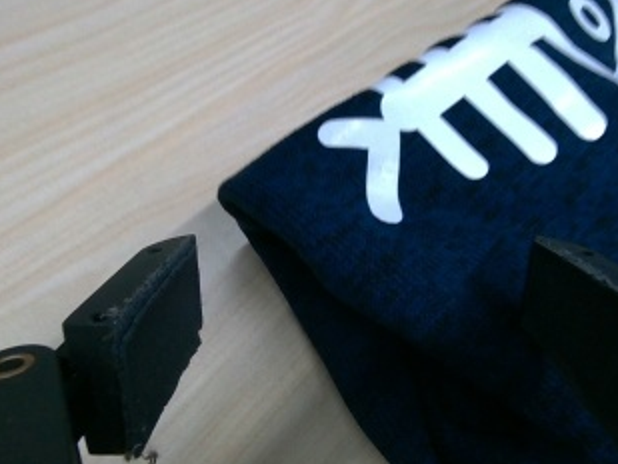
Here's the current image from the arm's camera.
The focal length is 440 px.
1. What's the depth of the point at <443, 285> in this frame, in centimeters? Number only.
9.8
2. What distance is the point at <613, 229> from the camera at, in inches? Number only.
5.3
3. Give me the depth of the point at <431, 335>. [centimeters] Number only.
9.4
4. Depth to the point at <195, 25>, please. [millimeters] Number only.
202
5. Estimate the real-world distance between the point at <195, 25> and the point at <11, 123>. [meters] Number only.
0.089
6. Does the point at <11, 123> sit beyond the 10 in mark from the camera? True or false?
false
